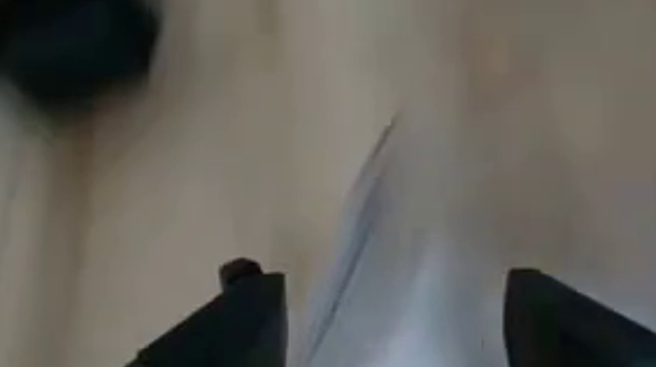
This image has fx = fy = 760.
Camera-to-point x=640, y=268 range? Use cm. Return JSON.
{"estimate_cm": 41.3}
In this image, which is closer: point x=103, y=198 or point x=424, y=22? Return JSON.
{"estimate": "point x=103, y=198"}
depth from camera for point x=575, y=156
Use cm. Return JSON.
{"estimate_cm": 45.3}
Work out how far point x=594, y=214 is from the camera's viewpoint. Use cm. Return JSON.
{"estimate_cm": 43.1}
Which one is closer to the lens, point x=501, y=245 or point x=257, y=342, in this image? Return JSON.
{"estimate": "point x=257, y=342"}
How much is the distance from point x=640, y=268 to point x=424, y=22? Use cm. Return JSON.
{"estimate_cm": 21.4}
